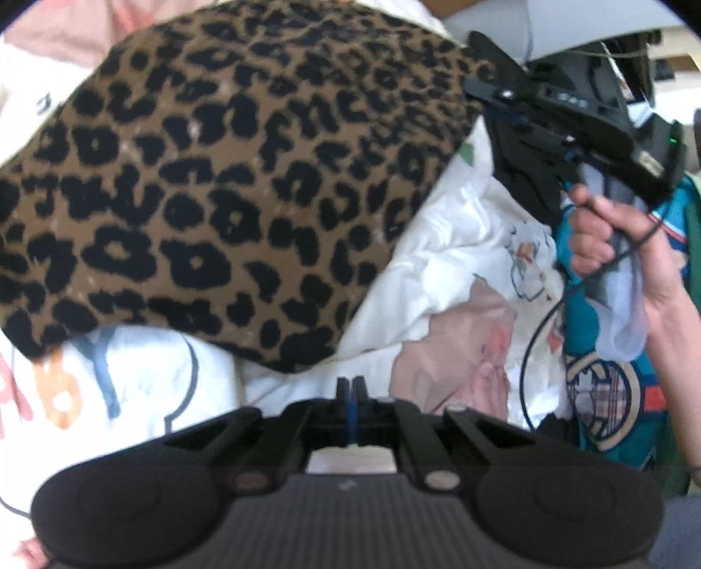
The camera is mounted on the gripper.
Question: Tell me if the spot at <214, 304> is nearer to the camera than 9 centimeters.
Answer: no

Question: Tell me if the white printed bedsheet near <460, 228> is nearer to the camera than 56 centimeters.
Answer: yes

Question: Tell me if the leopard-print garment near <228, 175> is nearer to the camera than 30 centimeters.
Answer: yes

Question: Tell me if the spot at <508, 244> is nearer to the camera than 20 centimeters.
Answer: no

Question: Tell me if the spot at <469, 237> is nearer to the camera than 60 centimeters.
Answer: yes

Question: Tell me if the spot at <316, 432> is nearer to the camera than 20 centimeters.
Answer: yes

